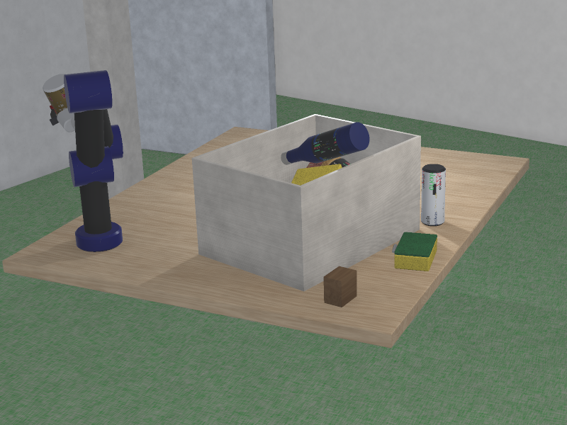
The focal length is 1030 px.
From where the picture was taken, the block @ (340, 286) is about 1.95 m away.
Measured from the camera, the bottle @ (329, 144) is 2.16 m away.
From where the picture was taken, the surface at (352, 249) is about 2.13 m away.
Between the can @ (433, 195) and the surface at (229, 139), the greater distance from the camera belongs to the surface at (229, 139).
